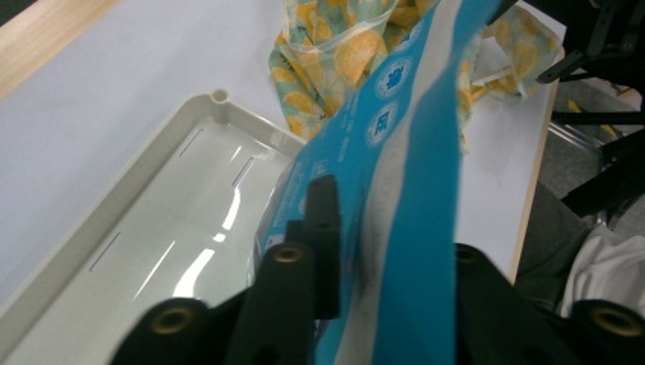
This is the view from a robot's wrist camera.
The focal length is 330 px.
Query: How far is it from pixel (140, 104) over to pixel (490, 192)? Measure in inches.
Result: 15.1
Query: How far is it from pixel (8, 201) over to pixel (257, 46)? Measure in inches.
Result: 10.5
Query: How far is it from pixel (551, 262) over to pixel (117, 114)? Measure in inches.
Result: 23.8
Query: Compare pixel (551, 262) with pixel (140, 104): which one is closer to the camera?
Result: pixel (140, 104)
Query: Say the depth of pixel (257, 46). Measure in inches.
Result: 14.5
Query: Pixel (8, 201) or pixel (38, 50): which one is nearer the camera?
Result: pixel (8, 201)
Query: Which is nearest the camera out of pixel (117, 114) and pixel (490, 192)?
Result: pixel (117, 114)
